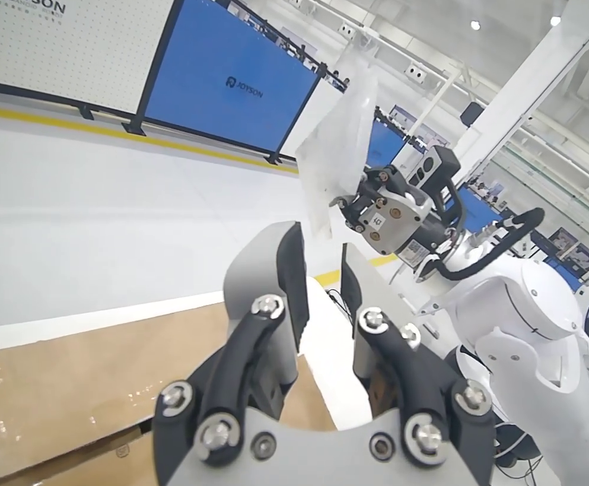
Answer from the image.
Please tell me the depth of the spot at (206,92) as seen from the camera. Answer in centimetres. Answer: 230.0
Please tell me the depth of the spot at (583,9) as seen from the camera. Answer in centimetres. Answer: 376.5
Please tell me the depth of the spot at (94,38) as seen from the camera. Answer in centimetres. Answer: 168.6
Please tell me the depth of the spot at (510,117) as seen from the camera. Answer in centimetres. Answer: 489.9
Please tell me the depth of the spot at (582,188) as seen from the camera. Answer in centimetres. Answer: 526.2
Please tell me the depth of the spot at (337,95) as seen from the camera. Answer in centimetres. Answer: 308.5
